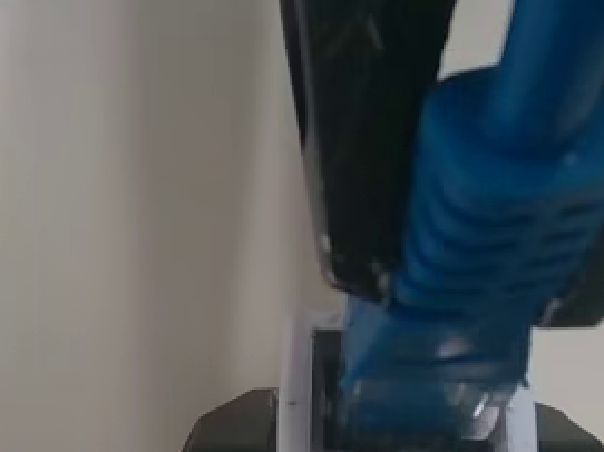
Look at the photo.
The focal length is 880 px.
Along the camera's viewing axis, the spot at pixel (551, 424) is 0.082 metres out.
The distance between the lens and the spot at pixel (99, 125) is 0.125 metres.
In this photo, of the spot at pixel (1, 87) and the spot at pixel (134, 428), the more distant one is the spot at pixel (1, 87).
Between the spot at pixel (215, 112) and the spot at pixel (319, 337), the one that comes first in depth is the spot at pixel (319, 337).
